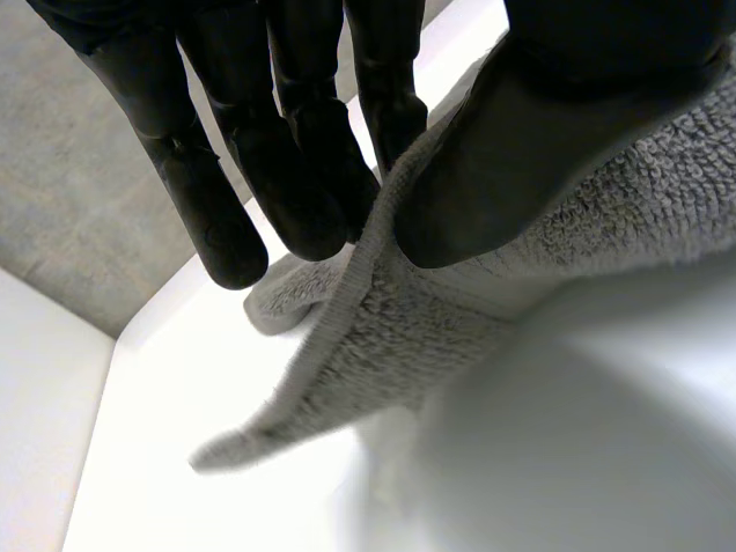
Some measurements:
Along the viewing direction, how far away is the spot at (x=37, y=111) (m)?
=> 0.55 meters or so.
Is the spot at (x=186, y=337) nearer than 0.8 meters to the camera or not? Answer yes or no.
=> yes
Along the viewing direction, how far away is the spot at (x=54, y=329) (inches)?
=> Somewhere near 22 inches.
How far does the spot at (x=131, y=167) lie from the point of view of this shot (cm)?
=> About 60 centimeters from the camera.
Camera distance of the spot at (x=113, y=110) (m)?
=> Approximately 0.58 meters.
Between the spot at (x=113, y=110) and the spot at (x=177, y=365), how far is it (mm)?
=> Somewhere around 364 millimeters.
